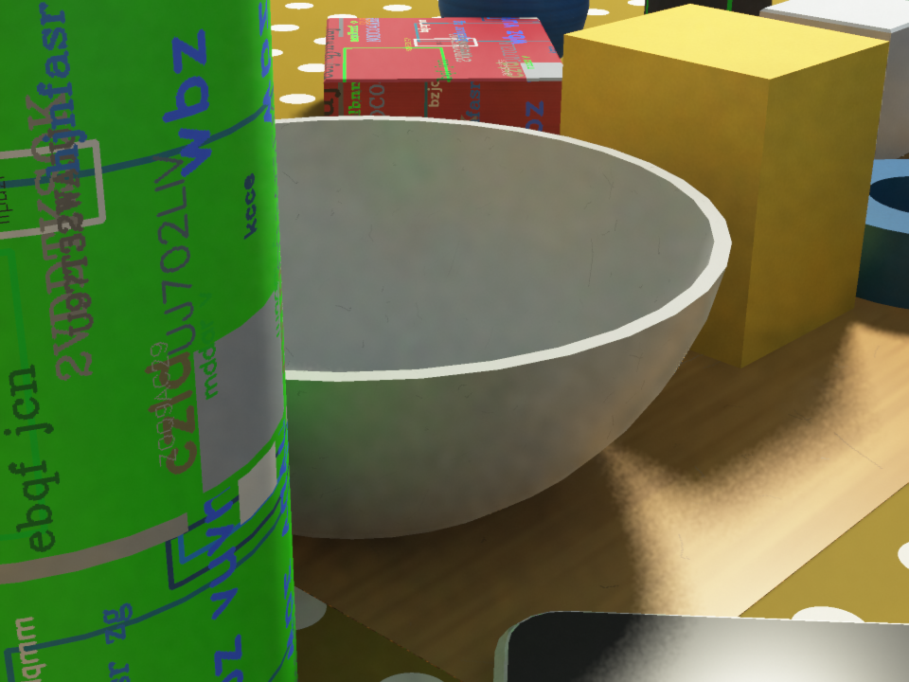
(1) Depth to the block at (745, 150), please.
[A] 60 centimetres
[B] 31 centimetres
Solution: [B] 31 centimetres
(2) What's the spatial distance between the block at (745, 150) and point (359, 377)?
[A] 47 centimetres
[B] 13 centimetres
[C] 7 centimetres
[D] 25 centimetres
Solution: [B] 13 centimetres
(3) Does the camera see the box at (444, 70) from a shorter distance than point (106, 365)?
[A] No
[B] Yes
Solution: [A] No
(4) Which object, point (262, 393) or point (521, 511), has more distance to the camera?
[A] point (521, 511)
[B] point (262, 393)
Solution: [A] point (521, 511)
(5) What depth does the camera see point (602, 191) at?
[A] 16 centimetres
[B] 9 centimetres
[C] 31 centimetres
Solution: [C] 31 centimetres
